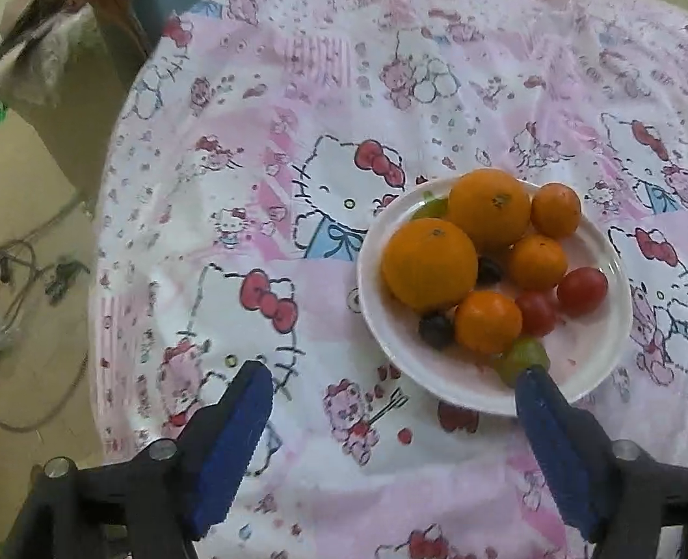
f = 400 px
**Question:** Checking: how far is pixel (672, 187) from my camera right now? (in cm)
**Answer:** Depth: 30.1 centimetres.

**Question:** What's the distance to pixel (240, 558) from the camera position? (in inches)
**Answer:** Around 6.9 inches.

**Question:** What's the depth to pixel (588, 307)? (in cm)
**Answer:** I'd estimate 24.4 centimetres.

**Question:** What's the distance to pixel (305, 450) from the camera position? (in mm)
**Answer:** Its depth is about 217 millimetres.

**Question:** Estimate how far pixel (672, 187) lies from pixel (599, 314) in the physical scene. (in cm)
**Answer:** Estimated: 20.1 centimetres.

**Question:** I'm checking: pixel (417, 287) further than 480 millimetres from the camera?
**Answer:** No.

